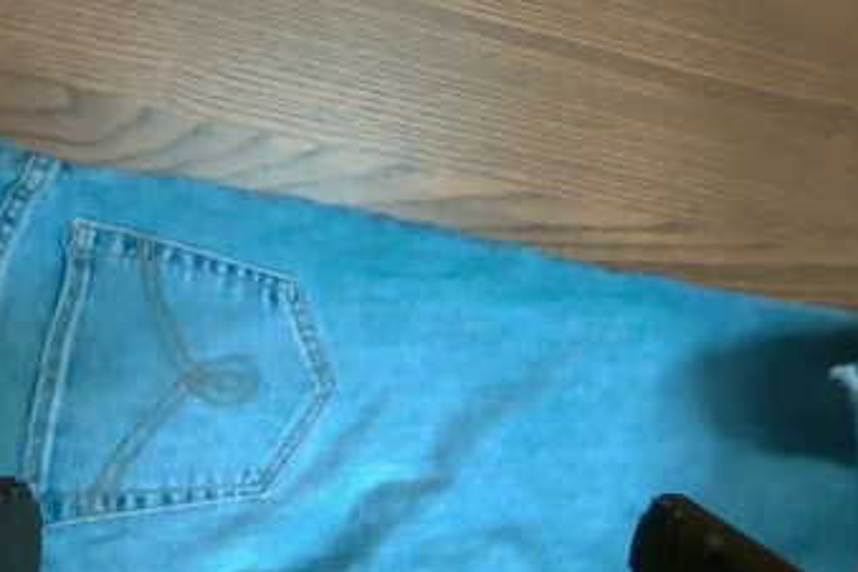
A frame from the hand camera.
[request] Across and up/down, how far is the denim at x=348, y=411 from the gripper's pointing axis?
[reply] Right 0.3 cm, down 21.1 cm.
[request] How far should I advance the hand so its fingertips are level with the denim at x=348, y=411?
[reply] 28.7 cm.
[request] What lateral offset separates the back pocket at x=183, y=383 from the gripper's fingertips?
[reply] Left 8.1 cm.
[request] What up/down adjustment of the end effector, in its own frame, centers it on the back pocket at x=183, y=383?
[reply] Down 18.2 cm.
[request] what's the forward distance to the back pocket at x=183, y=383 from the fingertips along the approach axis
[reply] 27.2 cm.
